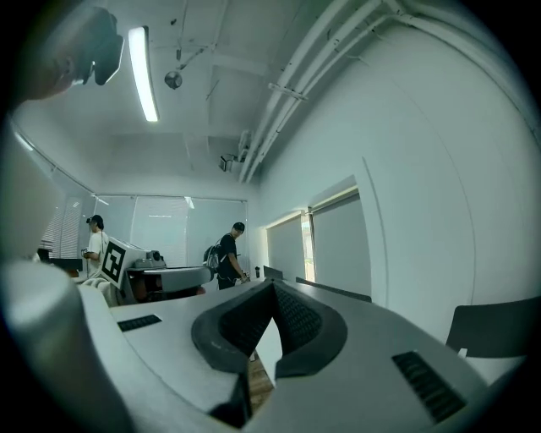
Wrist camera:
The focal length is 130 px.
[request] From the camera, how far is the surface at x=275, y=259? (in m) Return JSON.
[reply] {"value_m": 2.22}
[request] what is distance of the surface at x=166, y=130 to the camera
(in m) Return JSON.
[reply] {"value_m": 1.93}
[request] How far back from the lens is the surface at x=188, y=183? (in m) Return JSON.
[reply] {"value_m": 2.31}
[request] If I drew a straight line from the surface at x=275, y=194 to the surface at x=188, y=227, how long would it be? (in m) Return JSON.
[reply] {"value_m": 1.72}
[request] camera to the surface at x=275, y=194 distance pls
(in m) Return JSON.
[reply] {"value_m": 2.02}
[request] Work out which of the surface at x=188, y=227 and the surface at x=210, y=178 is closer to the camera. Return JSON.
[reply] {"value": "surface at x=188, y=227"}
